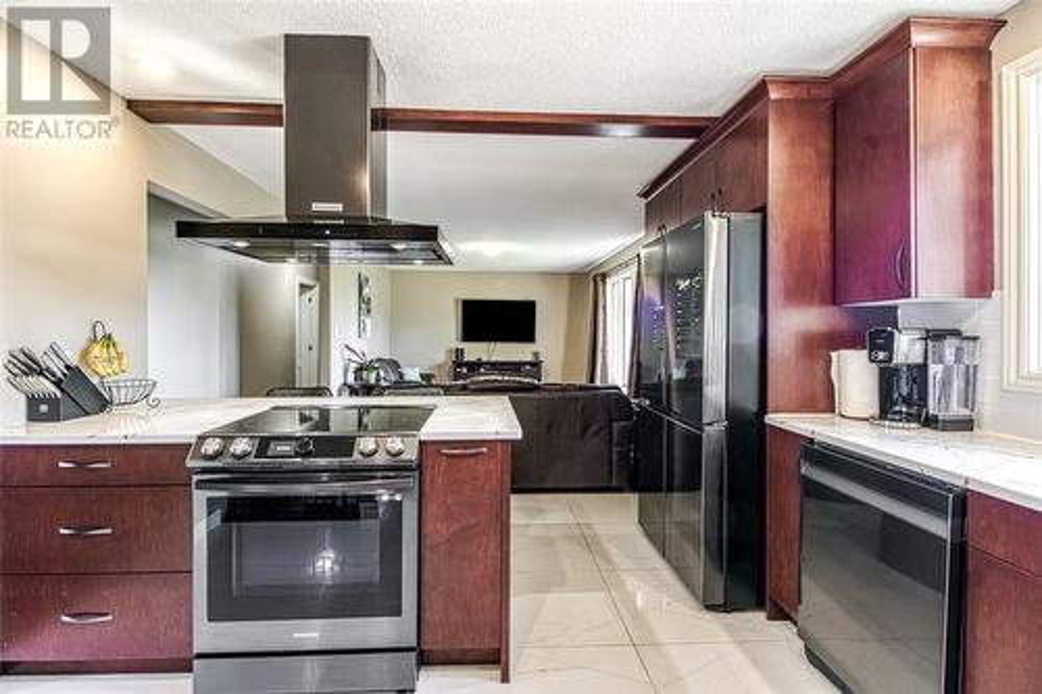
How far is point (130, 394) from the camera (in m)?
2.736
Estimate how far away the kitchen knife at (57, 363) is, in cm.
235.2
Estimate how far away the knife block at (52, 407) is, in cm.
230.9
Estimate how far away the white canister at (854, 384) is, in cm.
248.4
